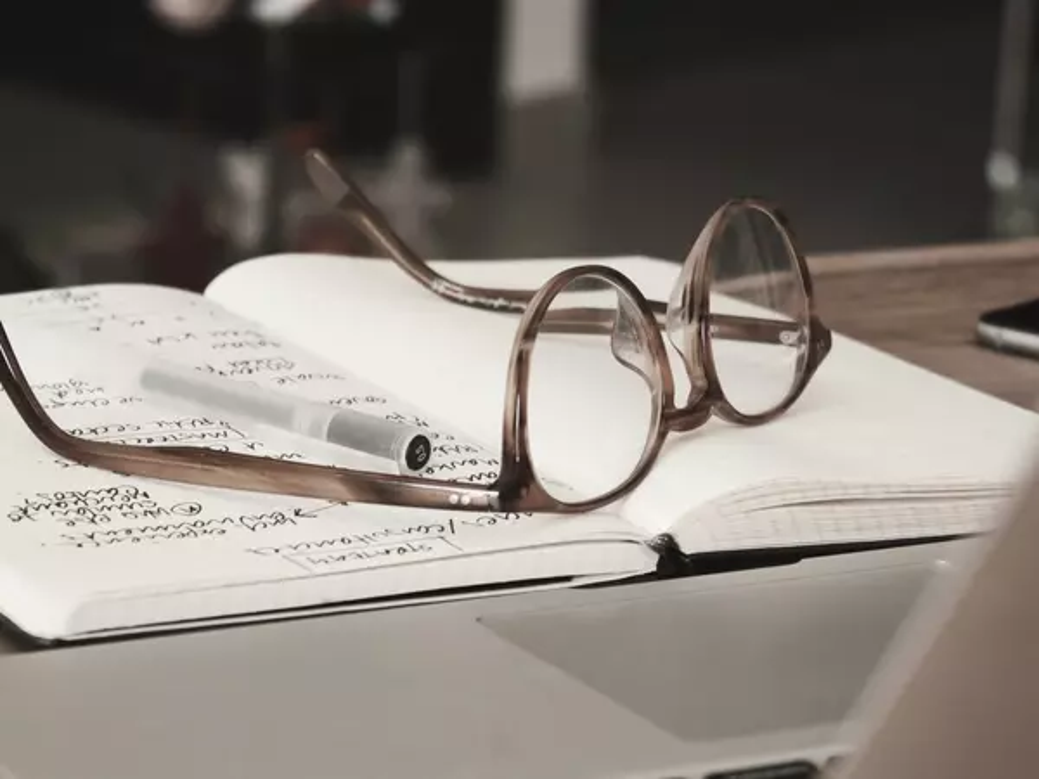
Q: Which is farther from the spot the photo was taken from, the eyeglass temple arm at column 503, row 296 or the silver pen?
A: eyeglass temple arm
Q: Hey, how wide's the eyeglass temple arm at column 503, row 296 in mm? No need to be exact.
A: 6
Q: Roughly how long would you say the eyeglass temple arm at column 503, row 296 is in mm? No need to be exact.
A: 142
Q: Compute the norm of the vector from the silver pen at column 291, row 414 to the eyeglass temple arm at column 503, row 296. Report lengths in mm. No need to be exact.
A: 123
